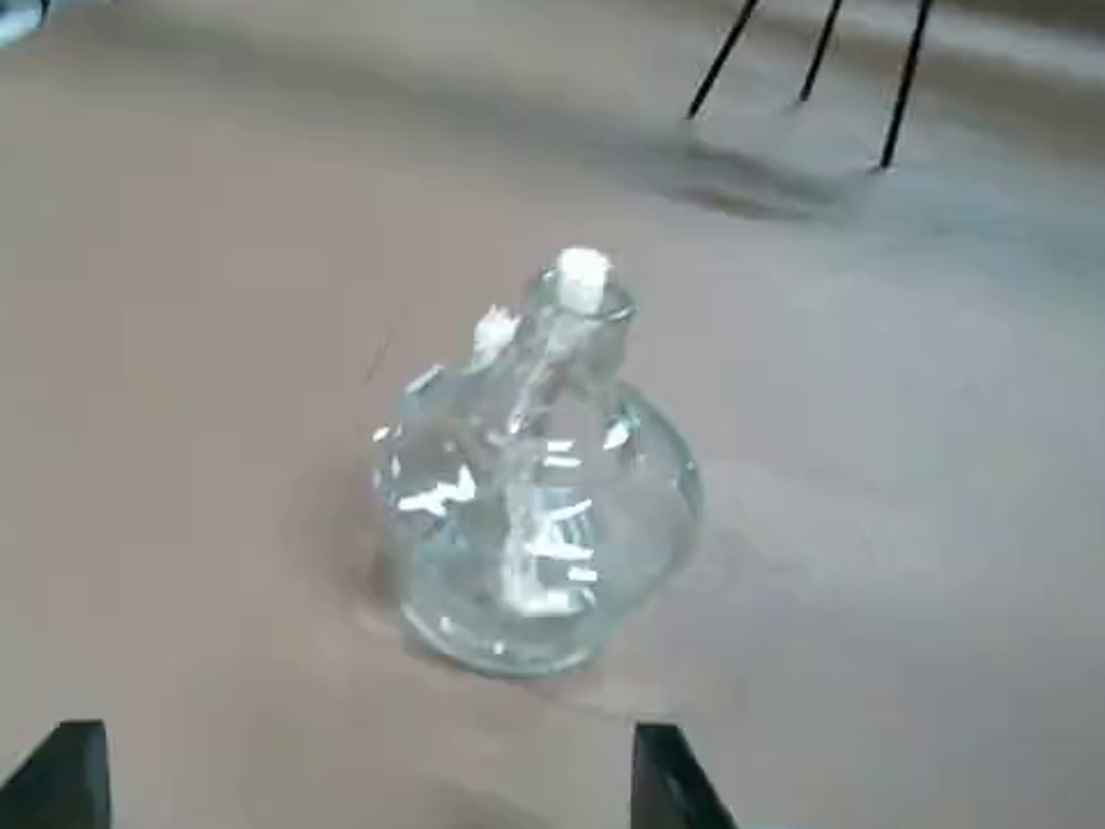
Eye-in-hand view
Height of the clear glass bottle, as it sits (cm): 9.1
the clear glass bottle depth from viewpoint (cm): 21.0
